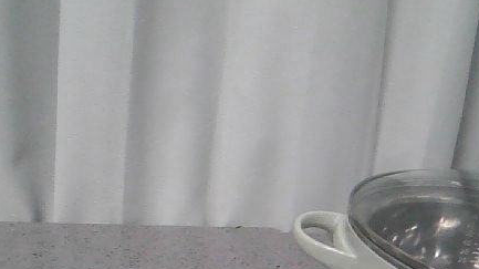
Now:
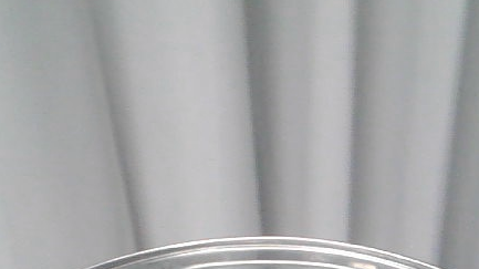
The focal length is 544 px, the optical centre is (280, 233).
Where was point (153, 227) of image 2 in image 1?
[397, 38]
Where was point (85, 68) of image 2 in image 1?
out of view
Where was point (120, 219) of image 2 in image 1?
[379, 25]
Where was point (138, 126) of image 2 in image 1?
out of view
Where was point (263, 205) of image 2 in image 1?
[475, 44]
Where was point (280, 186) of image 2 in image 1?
out of view
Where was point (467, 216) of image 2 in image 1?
out of view
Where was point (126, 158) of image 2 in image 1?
out of view
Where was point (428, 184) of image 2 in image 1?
out of view
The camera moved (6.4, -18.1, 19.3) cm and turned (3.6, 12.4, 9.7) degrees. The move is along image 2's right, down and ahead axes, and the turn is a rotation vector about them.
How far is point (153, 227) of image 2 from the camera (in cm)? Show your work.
Match in image 1: (397, 38)
Lens distortion: small
With the camera's turn undone = (397, 38) rotated by (-3.6, -12.4, -9.7) degrees = (247, 72)
Disparity in y = 72 - 227 = -155 px
Pixels from centre = 72 - 233 = -161 px
Depth = (focal length * move down - pixels from centre * move ahead) / disparity = (544 * (-18.1) - (-161) * 19.3) / (-155) = (-9846.4 - (-3107.3)) / (-155) = -6739.1 / (-155) = 43.5 cm
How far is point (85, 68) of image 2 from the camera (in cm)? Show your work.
Match in image 1: out of view, so can't triangulate
Depth ~ 38.3 cm
